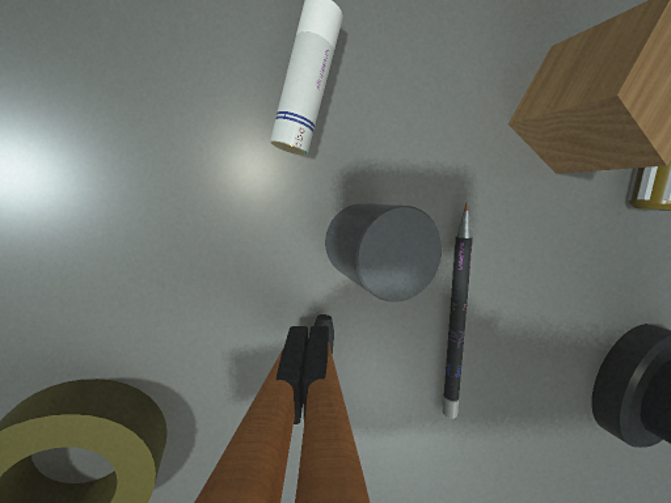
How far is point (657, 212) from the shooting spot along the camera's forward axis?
0.664 ft

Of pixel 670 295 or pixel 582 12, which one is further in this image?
pixel 670 295

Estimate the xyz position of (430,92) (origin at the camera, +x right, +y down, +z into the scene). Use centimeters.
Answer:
(4.3, -7.2, 13.2)

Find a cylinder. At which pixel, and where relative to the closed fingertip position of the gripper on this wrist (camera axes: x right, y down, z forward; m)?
(385, 249), offset (0.027, -0.038, -0.023)

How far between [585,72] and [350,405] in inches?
7.18

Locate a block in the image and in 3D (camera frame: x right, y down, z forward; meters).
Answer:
[603, 96], at (0.101, -0.059, 0.111)

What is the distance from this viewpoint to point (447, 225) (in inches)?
5.80

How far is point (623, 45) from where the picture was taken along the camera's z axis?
4.49 inches

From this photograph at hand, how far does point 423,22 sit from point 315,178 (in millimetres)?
82

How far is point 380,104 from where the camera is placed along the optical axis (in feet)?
0.41

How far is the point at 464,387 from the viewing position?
17.1cm

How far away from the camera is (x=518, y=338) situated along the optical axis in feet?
0.59

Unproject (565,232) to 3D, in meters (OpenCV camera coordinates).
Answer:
(0.138, -0.011, 0.176)

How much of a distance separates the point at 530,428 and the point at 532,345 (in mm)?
63

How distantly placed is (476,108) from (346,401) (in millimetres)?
157

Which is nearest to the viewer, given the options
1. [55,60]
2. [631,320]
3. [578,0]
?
[55,60]

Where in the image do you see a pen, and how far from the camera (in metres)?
(458,316), 0.151 metres

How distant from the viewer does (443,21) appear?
0.13 metres

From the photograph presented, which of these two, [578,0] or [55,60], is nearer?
[55,60]

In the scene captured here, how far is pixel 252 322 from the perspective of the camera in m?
0.12

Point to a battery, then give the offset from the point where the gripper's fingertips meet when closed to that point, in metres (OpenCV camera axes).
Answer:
[307, 76], offset (0.001, -0.098, -0.020)
